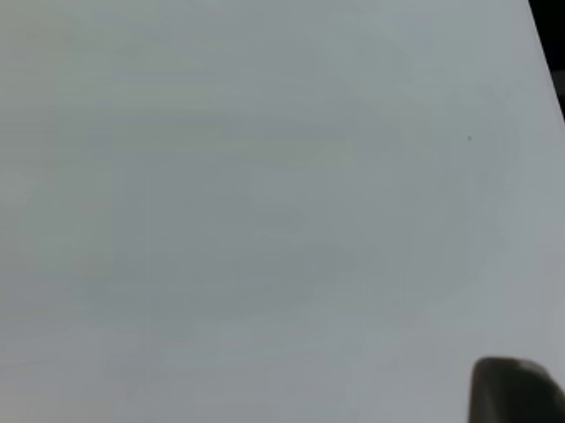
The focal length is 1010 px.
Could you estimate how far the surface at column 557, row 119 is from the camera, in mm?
Depth: 562mm.
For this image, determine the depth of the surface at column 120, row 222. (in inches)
Close to 19.1in.
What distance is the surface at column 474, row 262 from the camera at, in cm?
Around 51.4cm.
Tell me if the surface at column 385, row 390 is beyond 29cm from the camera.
yes
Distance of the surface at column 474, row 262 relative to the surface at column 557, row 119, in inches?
It comes to 4.1in.
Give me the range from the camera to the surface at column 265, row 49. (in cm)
Close to 54.6cm.
